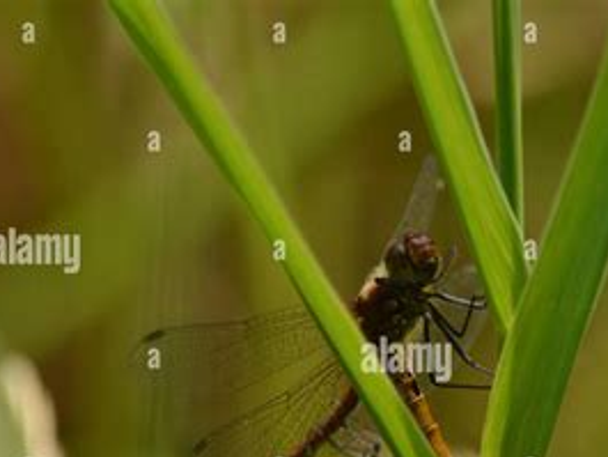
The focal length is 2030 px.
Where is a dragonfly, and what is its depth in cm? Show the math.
Position in the image: (299, 373)
Edges: (184, 442), (469, 272)
Size in pixels = sqrt((469 - 184)^2 + (442 - 272)^2) = 332 px
Physical size: about 3.7 cm
Distance from the camera = focal length * physical size / size in pixels = 2030 * 3.7 / 332 = 22.6 cm
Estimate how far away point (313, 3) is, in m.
0.283
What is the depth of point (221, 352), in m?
0.234
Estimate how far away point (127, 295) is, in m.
0.274
